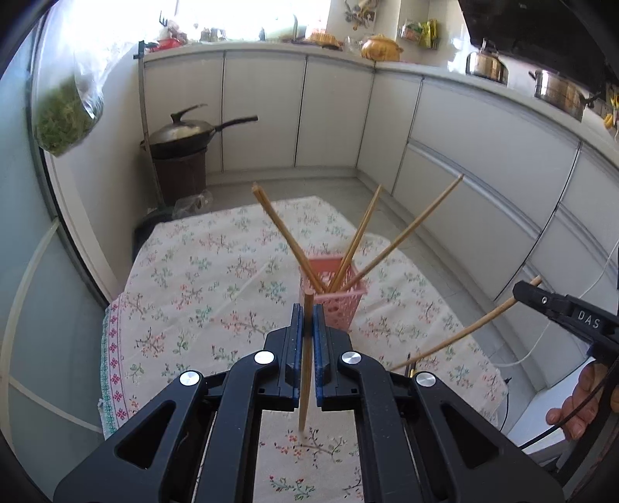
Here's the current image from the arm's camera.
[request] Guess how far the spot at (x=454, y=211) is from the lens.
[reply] 0.82 m
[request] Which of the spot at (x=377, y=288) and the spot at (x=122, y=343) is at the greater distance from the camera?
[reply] the spot at (x=377, y=288)
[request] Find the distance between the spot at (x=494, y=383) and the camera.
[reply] 0.28 m
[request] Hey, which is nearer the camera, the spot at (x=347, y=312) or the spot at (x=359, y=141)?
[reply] the spot at (x=347, y=312)
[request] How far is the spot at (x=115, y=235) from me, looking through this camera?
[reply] 0.61 m
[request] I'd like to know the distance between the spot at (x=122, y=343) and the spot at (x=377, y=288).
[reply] 0.47 m
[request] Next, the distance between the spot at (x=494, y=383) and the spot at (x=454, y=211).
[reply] 0.71 m
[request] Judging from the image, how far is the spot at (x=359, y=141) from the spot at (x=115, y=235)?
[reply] 1.36 m
